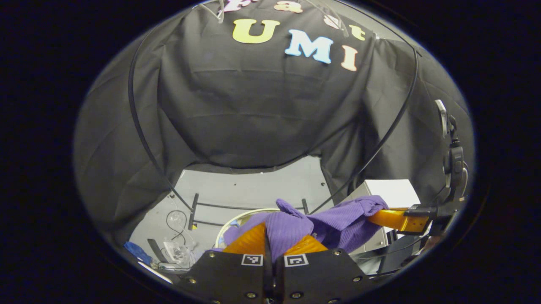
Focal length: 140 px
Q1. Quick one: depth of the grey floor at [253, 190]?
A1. 1.117 metres

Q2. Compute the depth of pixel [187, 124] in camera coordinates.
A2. 0.873 metres

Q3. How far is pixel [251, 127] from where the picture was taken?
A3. 0.984 metres

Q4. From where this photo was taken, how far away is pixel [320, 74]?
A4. 0.724 metres

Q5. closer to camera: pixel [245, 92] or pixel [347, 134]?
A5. pixel [245, 92]

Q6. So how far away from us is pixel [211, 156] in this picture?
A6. 1.147 metres

